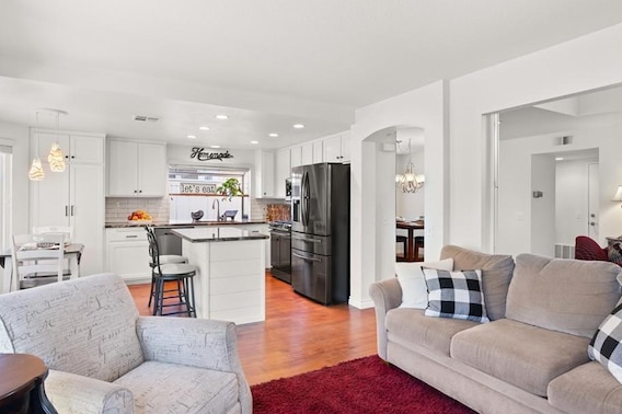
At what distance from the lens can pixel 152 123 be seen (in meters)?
4.66

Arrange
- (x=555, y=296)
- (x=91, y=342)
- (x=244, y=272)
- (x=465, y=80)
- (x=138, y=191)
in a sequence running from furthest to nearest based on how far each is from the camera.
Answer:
(x=138, y=191) > (x=244, y=272) > (x=465, y=80) > (x=555, y=296) > (x=91, y=342)

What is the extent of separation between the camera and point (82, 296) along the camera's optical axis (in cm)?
184

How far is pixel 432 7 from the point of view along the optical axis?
220cm

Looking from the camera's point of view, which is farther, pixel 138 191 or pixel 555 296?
pixel 138 191

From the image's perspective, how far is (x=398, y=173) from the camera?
9466 millimetres

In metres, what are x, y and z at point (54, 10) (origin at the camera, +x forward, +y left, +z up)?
(2.22, 1.54, 1.18)

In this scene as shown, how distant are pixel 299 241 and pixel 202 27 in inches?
129

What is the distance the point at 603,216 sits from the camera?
5605mm

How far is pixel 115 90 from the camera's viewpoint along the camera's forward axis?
329 centimetres

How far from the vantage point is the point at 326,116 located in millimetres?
4458

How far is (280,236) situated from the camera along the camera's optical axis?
20.5 ft

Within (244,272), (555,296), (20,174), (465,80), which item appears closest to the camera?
(555,296)

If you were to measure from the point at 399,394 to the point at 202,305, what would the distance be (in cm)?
222

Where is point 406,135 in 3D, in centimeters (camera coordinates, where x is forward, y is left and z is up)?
(666, -169, 127)

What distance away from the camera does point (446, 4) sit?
2.18 metres

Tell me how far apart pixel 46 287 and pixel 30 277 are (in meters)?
2.71

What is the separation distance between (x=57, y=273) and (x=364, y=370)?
322 cm

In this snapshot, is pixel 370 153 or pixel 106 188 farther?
pixel 106 188

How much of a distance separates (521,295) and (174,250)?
5084 millimetres

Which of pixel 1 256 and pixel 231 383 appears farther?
pixel 1 256

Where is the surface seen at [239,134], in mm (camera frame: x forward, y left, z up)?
(5502, 1056, 1071)

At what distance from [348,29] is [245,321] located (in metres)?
3.00
